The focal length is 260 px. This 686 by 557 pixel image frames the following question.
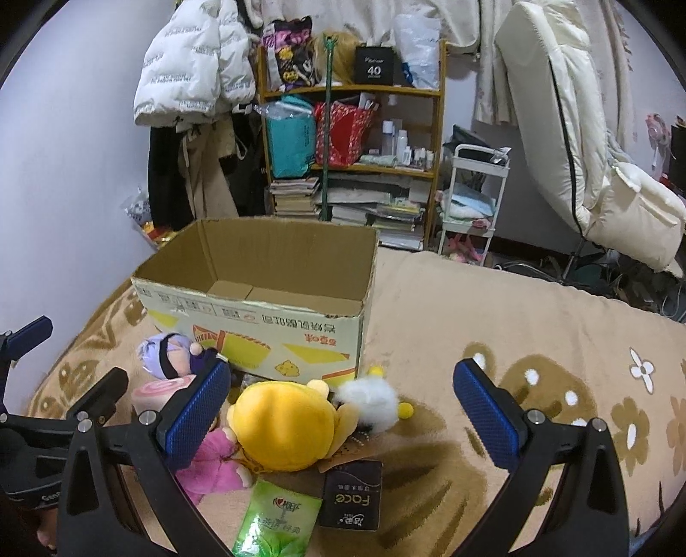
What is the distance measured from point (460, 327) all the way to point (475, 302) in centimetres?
6.4

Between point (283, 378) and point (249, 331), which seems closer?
point (249, 331)

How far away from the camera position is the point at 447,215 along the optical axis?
0.85 m

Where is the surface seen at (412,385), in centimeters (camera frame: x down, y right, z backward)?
(10.7, 7.5, -25.9)

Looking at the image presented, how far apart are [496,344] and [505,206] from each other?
1.15 meters

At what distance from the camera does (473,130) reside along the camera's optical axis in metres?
0.96

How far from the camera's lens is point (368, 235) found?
29.3 cm

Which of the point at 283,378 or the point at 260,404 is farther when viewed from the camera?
the point at 283,378

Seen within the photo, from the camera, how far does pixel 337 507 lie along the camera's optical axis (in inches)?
5.99

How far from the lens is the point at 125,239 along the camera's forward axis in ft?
3.00

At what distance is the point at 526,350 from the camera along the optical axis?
0.28 metres

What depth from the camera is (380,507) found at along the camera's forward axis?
15.2 centimetres

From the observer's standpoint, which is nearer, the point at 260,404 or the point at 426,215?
the point at 260,404

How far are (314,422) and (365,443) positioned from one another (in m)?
0.06

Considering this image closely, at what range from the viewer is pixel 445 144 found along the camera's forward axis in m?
0.78

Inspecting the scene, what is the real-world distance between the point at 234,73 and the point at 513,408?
1.07 m

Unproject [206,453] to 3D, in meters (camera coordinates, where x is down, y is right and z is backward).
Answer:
(0.144, -0.116, -0.170)
